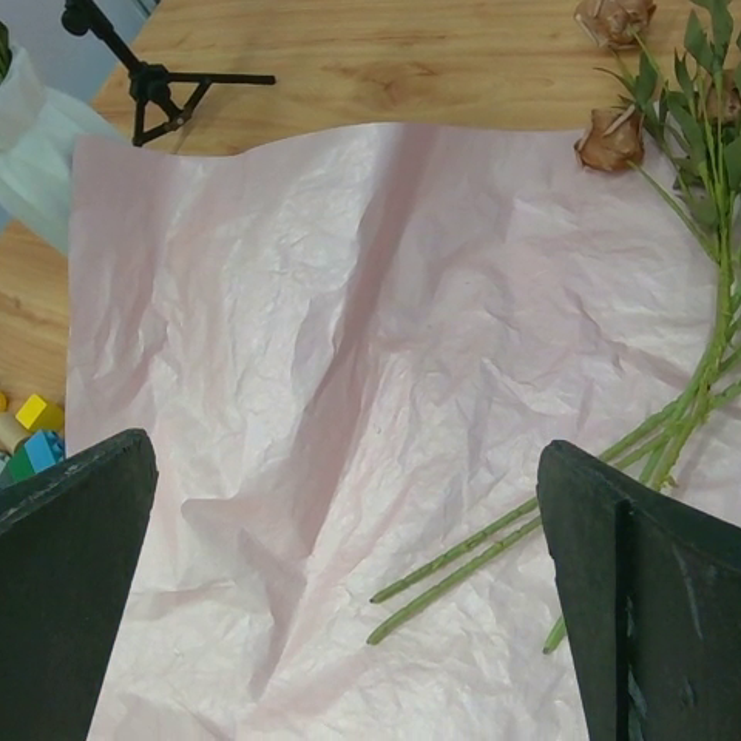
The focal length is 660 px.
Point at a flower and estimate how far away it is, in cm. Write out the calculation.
Position in the image: (610, 147)
Edges: (609, 108), (609, 170)
Size in the image = 170 − 108 = 62 px
True size ≈ 3.8 cm
Depth = focal length × true size ÷ size in the image = 660 × 3.8 ÷ 62 = 40.5 cm
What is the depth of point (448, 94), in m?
0.547
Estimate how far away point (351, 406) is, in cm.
41.3
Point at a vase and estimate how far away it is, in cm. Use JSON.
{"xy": [14, 138], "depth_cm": 34.2}
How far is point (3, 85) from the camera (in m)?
0.328
